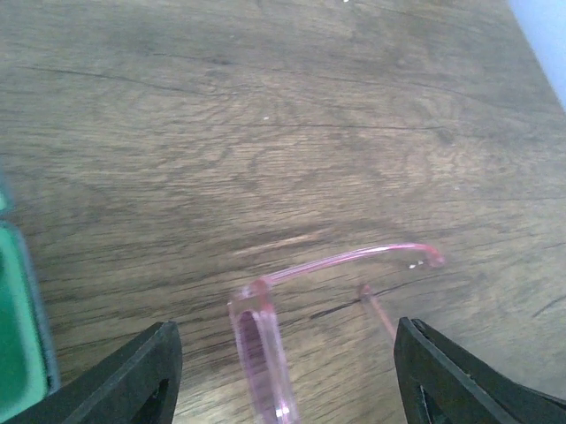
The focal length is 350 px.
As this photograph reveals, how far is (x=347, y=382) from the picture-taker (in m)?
0.17

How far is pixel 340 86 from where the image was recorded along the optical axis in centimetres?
24.9

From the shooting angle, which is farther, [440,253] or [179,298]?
[440,253]

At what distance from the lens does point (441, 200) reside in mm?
256

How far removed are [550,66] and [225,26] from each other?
0.46 m

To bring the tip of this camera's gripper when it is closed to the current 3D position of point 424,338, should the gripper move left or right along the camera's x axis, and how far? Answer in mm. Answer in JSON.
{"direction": "right", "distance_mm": 31}

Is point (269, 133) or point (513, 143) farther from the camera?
point (513, 143)

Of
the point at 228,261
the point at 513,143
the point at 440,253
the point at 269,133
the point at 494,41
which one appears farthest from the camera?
the point at 494,41

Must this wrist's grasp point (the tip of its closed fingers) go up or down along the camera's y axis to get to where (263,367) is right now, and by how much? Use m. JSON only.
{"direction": "down", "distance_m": 0.035}

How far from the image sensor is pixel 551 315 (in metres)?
0.27

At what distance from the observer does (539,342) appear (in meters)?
0.25

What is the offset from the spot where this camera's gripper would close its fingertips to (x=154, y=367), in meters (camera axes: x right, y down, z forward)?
(-0.031, 0.000, -0.017)

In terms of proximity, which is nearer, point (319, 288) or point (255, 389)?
point (255, 389)

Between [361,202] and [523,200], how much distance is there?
0.614 feet

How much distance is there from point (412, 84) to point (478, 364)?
0.28m

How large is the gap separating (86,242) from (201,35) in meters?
0.14

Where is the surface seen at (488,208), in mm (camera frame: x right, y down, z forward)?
(164, -5, 279)

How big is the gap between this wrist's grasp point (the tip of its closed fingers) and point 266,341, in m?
0.07

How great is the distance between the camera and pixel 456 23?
0.37m

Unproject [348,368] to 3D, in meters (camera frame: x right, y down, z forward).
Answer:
(0.031, 0.079, 0.177)

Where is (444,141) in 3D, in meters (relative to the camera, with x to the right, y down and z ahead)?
(0.130, -0.060, 0.284)

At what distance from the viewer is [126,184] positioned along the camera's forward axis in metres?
0.16

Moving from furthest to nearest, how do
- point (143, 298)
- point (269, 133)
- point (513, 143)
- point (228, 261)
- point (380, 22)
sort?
point (513, 143) → point (380, 22) → point (269, 133) → point (228, 261) → point (143, 298)

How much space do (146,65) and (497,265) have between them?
27.3 centimetres

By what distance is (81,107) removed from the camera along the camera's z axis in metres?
0.16

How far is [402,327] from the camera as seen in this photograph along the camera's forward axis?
9.1 cm

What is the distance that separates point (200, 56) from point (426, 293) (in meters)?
0.20
